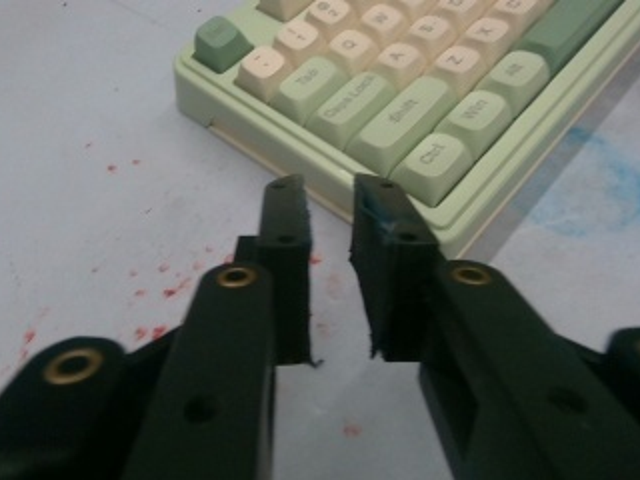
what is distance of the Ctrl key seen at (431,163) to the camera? Approximately 0.136 m.
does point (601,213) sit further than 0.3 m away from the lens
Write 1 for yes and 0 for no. 0
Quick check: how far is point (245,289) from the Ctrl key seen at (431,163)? Approximately 0.083 m.
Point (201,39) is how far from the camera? Approximately 0.171 m.
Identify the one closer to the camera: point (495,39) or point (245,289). Point (245,289).
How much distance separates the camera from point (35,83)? Approximately 0.242 m.
